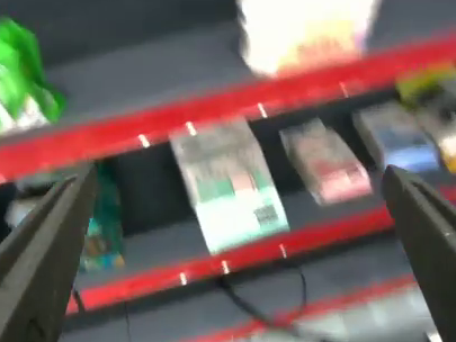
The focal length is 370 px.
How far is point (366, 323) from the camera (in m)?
1.057
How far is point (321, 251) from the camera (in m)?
1.134
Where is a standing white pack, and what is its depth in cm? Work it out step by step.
Position in the image: (307, 25)
Opposite edges: (241, 30), (369, 30)
Span in pixels = 369 - 241 = 128 px
Actual span ≈ 14.5 cm
Distance from the camera = focal length · actual span / span in pixels = 370 · 14.5 / 128 = 41.9 cm
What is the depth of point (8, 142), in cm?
42.7
